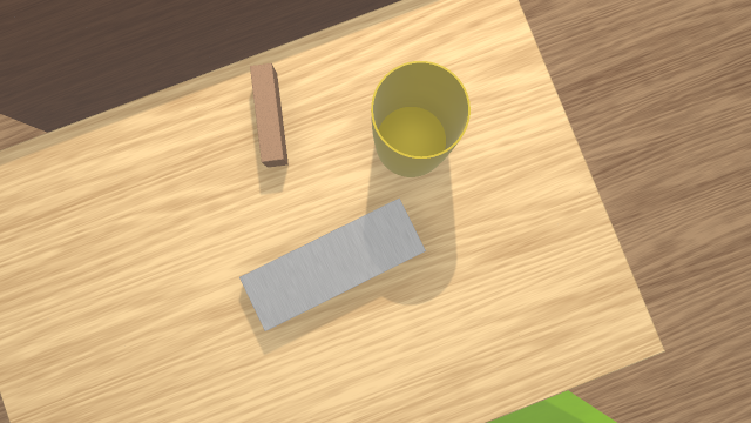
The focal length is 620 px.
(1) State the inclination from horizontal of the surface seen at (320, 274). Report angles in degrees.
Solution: 0 deg
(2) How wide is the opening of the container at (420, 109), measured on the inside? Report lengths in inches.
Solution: 4 inches
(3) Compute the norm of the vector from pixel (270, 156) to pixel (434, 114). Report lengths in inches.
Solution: 10 inches
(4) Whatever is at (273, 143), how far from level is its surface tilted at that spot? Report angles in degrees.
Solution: 1 deg
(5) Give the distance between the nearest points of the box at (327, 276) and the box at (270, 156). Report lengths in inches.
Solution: 5 inches
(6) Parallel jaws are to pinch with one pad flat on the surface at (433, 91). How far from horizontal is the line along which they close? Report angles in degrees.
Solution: 1 deg
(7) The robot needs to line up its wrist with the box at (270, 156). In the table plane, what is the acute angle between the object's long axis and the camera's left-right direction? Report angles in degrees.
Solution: 82 deg
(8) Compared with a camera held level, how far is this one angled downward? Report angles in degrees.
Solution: 85 deg
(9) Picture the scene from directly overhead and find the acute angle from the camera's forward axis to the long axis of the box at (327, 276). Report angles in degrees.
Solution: 63 deg
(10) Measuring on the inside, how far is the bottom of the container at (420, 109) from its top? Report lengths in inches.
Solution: 7 inches
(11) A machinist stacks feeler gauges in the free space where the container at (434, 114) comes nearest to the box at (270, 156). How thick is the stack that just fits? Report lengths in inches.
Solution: 5 inches
